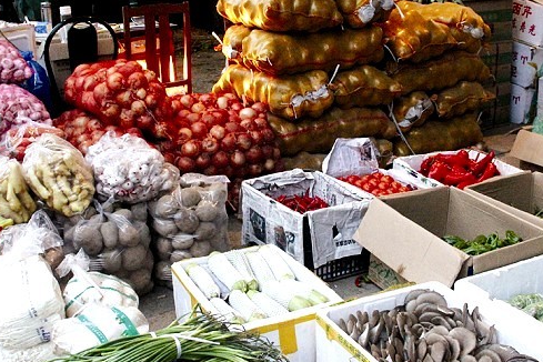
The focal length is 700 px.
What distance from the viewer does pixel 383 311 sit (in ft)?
9.81

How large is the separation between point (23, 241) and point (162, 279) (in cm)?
115

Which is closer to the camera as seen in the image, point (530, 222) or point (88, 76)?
point (530, 222)

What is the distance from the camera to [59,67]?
573cm

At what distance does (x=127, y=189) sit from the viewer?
3825 mm

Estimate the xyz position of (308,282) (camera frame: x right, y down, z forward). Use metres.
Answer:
(0.18, 0.50, 3.43)

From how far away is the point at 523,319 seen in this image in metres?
2.80

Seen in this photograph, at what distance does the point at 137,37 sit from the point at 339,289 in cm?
345

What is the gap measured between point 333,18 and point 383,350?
3001 mm

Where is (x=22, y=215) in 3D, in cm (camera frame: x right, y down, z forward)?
(-129, 18, 364)

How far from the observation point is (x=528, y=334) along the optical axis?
9.02 feet

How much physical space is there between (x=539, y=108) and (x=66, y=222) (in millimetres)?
5133

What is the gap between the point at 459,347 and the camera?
2.67 meters

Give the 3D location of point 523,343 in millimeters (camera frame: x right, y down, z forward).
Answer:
(1015, 655, 2771)

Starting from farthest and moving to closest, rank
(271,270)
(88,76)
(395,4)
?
(395,4), (88,76), (271,270)

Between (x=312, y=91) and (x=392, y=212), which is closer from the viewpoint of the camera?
(x=392, y=212)

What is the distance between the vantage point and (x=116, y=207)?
391 centimetres

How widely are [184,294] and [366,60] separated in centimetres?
266

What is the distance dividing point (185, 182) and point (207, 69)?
607 centimetres

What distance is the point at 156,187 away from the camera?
12.9ft

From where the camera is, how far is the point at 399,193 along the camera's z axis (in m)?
4.09

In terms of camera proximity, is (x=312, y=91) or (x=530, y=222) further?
(x=312, y=91)

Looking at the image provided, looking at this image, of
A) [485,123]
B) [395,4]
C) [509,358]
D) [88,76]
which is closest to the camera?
[509,358]
